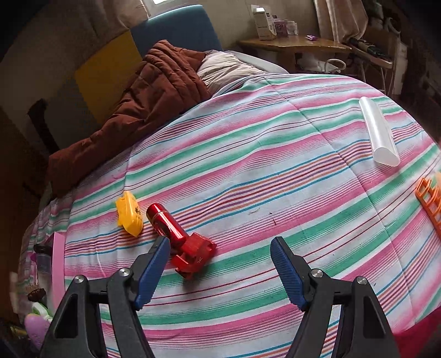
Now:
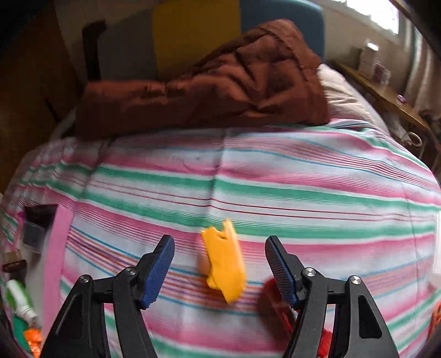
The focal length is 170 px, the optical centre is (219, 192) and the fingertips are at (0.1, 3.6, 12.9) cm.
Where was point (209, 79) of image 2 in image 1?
[111, 121]
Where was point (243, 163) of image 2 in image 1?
[139, 159]
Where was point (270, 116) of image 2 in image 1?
[154, 122]
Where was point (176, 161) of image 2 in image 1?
[109, 178]
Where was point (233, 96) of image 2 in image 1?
[127, 122]
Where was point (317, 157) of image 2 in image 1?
[189, 128]
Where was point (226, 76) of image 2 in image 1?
[121, 112]
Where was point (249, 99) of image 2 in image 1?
[138, 118]
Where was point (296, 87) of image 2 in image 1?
[166, 91]
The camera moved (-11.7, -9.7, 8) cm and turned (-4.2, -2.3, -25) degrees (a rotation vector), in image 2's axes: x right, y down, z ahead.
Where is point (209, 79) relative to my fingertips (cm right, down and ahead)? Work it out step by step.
Match in image 1: (111, 121)
Lens distortion: too large to triangulate
Estimated depth ≈ 19.9 cm
Right of the camera ≈ -1.5 cm
Down from the camera ≈ -15.7 cm
From the fingertips = (right, down, depth) - fingertips = (-1.5, -15.7, 19.9) - (0.1, 3.6, 12.9) = (-1.6, -19.3, 7.0) cm
Between the fingers? no
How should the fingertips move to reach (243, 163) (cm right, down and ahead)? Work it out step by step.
Match in image 1: (139, 159)
Lens distortion: too large to triangulate
Estimated depth ≈ 19.5 cm
Right of the camera = (x - centre x) × depth / focal length = (243 - 219) × 19.5 / 170 = 2.8 cm
Down from the camera = (y - centre y) × depth / focal length = (163 - 192) × 19.5 / 170 = -3.3 cm
From the fingertips = (right, down, depth) - fingertips = (2.8, -3.3, 19.5) - (0.1, 3.6, 12.9) = (2.7, -6.9, 6.6) cm
Between the fingers? no
